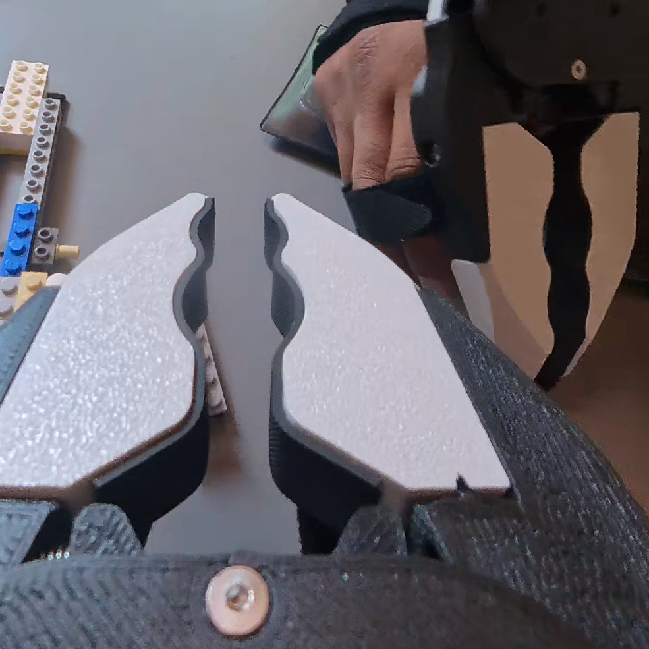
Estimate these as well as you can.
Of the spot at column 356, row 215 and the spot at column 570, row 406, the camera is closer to the spot at column 356, row 215.
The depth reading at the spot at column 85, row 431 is 69 mm.
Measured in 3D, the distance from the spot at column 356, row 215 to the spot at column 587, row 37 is 89 mm.
